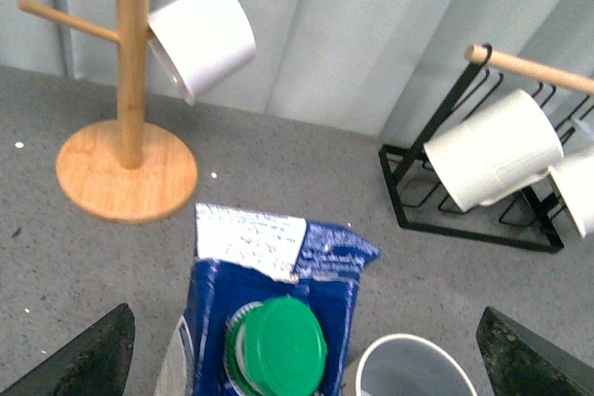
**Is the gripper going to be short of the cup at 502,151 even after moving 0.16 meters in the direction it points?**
yes

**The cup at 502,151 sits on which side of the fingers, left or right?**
right

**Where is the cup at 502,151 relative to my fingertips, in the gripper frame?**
0.208 meters to the right, 0.045 meters down, 0.287 meters forward

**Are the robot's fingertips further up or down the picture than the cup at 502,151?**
down

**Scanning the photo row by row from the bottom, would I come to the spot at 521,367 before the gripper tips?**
yes

